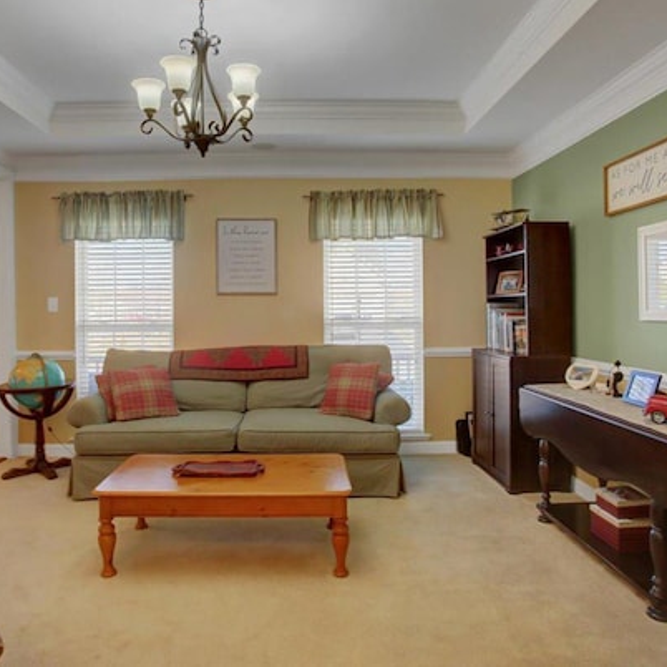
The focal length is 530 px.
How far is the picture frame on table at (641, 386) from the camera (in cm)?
258.4
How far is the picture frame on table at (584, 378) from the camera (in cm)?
313.5
